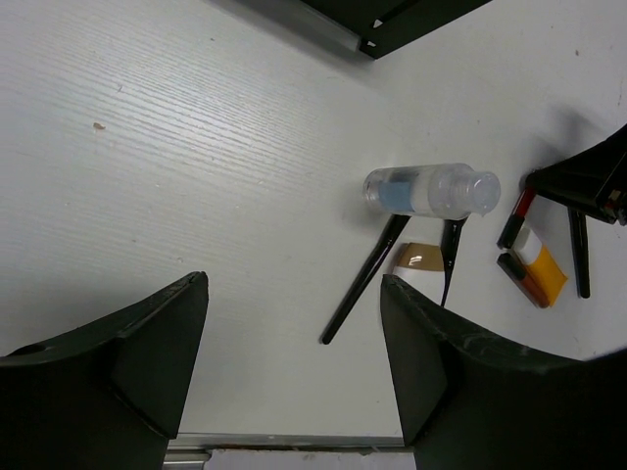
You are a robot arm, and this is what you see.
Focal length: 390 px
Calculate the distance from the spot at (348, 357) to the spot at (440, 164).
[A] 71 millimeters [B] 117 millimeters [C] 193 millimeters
C
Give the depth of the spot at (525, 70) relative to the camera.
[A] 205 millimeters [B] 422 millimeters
B
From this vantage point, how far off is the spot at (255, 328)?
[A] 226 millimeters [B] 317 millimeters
B
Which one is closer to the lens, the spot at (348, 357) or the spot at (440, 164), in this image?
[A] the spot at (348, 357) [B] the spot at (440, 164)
B
